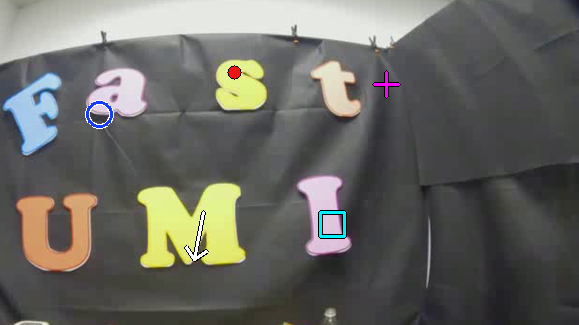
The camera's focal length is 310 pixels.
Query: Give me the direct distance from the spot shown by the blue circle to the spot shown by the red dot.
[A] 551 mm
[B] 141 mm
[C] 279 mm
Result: A
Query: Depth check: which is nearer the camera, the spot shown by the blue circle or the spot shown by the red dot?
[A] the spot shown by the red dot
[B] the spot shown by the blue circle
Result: B
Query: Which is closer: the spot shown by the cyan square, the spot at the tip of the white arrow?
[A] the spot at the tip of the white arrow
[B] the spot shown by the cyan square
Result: A
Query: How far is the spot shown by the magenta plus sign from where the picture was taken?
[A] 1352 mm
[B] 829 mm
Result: A
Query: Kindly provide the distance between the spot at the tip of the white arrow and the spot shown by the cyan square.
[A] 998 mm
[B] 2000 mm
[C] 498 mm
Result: C
